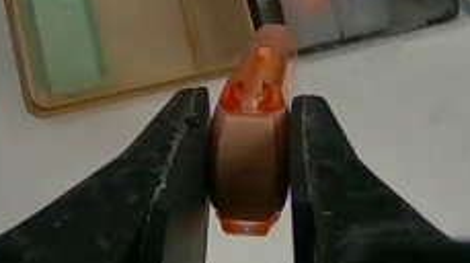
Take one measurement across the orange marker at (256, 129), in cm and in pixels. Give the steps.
True span: about 1.2 cm
Endpoints: (212, 128), (287, 131)
Apparent span = sqrt((287 - 212)^2 + (131 - 128)^2) = 75 px
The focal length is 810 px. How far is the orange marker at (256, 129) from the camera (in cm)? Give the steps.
Depth = focal length * true span / apparent span = 810 * 1.2 / 75 = 13.0 cm
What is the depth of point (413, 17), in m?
0.307
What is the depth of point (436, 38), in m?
0.372
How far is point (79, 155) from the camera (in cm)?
32.1
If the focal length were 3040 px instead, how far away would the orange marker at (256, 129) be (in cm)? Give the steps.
Depth = focal length * true span / apparent span = 3040 * 1.2 / 75 = 48.6 cm
